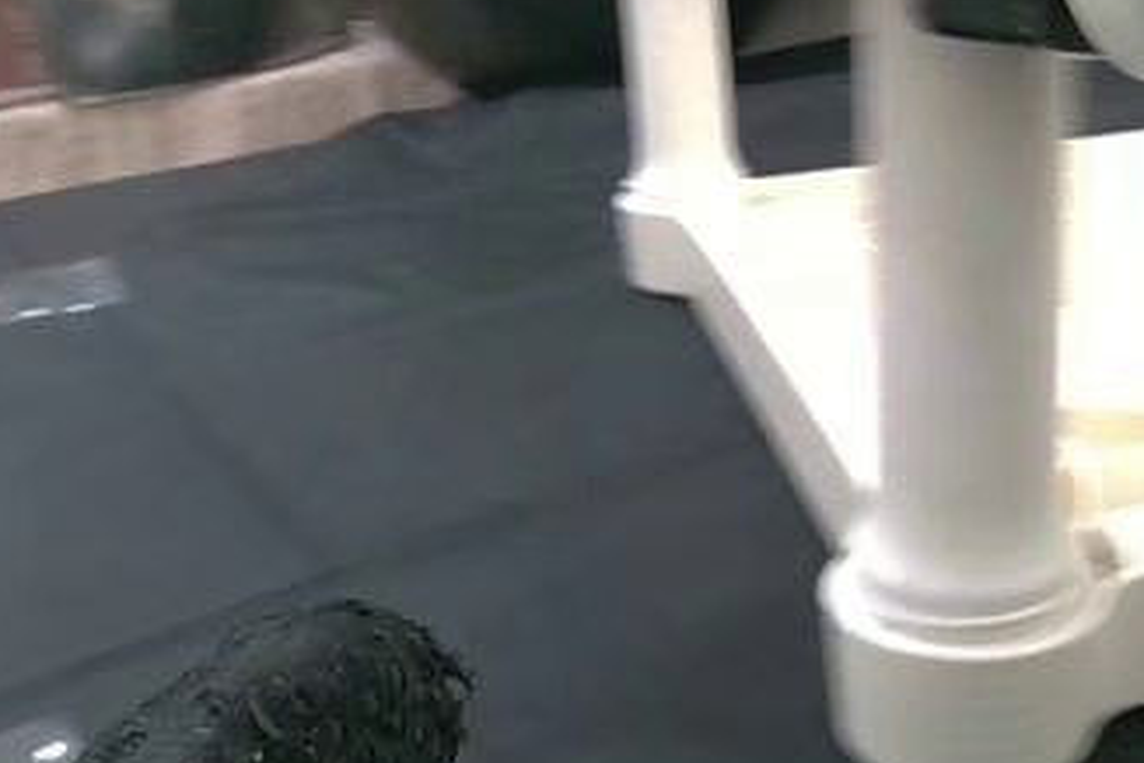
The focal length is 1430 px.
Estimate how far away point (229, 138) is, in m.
1.137
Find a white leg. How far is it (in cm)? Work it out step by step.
Position in the image: (687, 173)
Edge pixels: (626, 97), (728, 99)
Size in the image = √((728 − 626)² + (99 − 97)²) = 102 px
True size ≈ 3.7 cm
Distance from the camera = focal length × true size / size in the image = 1430 × 3.7 / 102 = 51.9 cm
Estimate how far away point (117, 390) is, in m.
0.479
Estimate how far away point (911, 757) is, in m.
0.259
